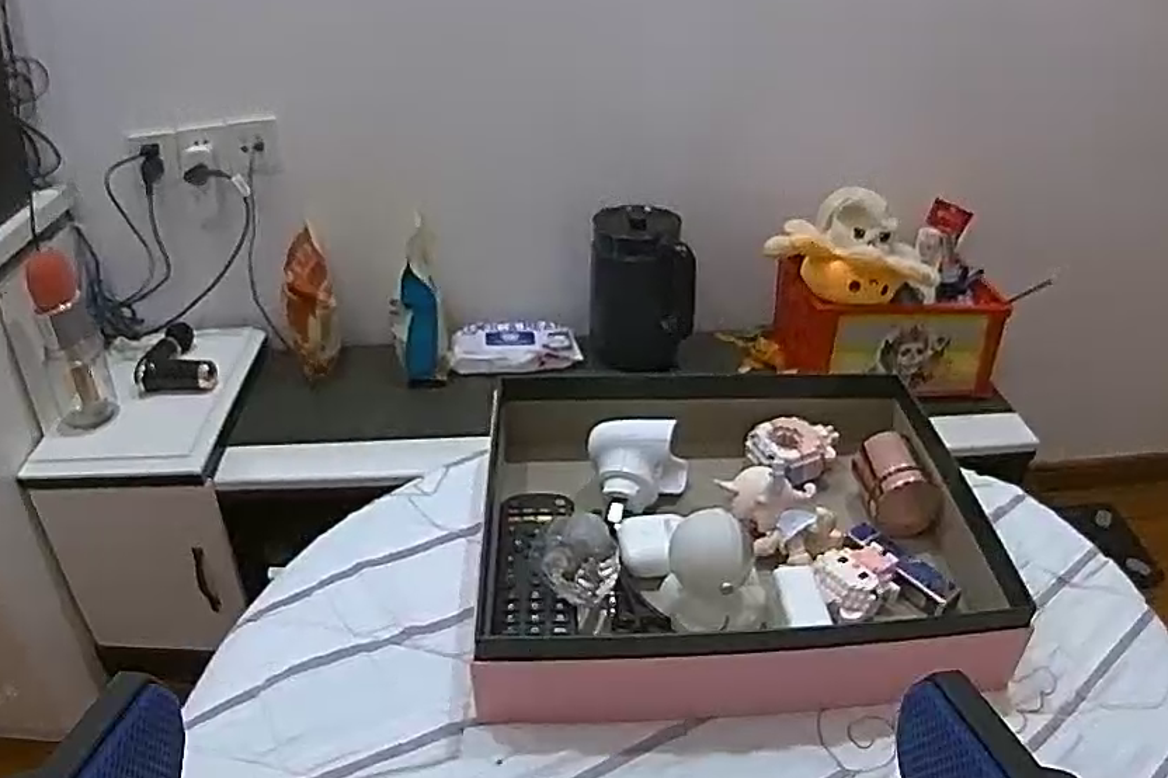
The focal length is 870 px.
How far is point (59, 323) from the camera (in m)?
1.044
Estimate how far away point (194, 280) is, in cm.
131.8
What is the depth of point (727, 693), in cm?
39.2
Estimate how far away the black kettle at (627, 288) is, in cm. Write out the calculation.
Physical size ≈ 15.3 cm
Endpoints: (590, 287), (695, 290)
Size in pixels = √((695 - 590)² + (290 - 287)²) = 105 px
Depth = focal length · physical size / size in pixels = 870 · 15.3 / 105 = 126.8 cm
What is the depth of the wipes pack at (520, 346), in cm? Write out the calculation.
Physical size ≈ 19.8 cm
Endpoints: (449, 351), (578, 342)
Size in pixels = √((578 - 449)² + (351 - 342)²) = 129 px
Depth = focal length · physical size / size in pixels = 870 · 19.8 / 129 = 133.5 cm
